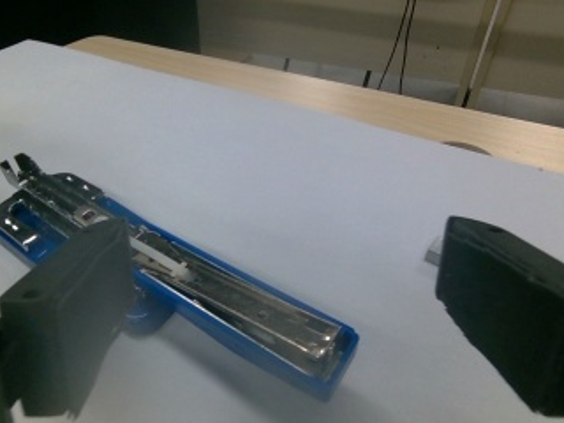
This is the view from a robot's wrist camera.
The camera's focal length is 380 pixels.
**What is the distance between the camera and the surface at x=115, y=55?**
48.7 cm.

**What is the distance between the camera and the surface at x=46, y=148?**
28.5 cm.

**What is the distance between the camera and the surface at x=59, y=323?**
5.8 cm.

